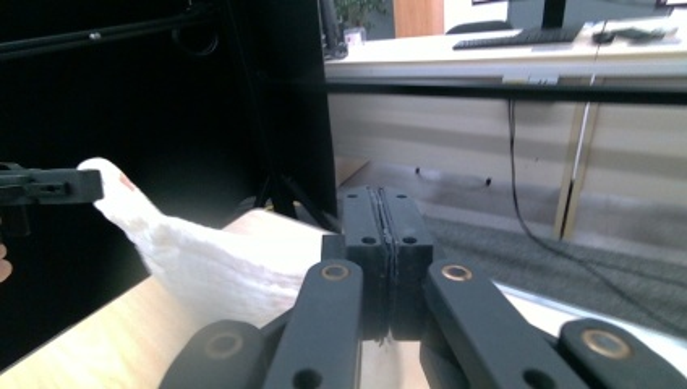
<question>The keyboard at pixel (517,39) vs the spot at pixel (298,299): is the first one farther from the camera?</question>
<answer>yes</answer>
